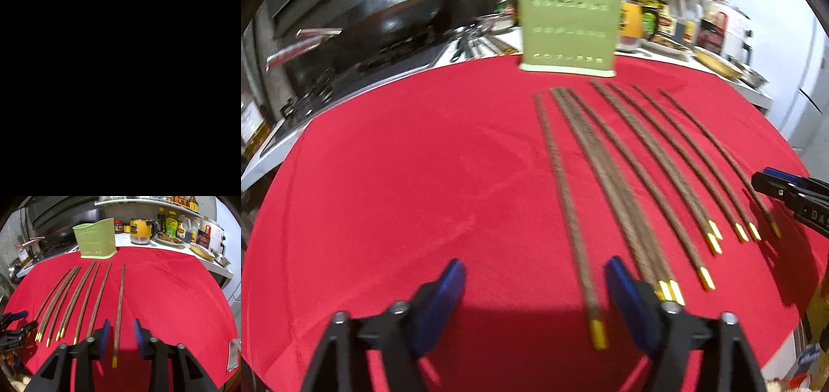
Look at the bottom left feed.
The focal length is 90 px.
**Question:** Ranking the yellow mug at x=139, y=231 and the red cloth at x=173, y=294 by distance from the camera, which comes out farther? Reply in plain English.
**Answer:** Depth comparison of the yellow mug at x=139, y=231 and the red cloth at x=173, y=294: the farther is the yellow mug.

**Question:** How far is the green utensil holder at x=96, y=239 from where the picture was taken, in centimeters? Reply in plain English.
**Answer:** Along the camera's viewing axis, the green utensil holder at x=96, y=239 is 24.1 centimeters out.

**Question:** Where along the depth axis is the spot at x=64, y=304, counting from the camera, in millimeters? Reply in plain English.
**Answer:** Relative to the camera, the spot at x=64, y=304 sits at a depth of 177 millimeters.

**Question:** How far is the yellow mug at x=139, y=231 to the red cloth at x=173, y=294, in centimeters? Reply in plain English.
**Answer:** The real-world distance between the yellow mug at x=139, y=231 and the red cloth at x=173, y=294 is approximately 32.0 centimeters.

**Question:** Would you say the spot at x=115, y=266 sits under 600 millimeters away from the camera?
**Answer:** yes

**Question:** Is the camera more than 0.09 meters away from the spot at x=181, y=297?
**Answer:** yes

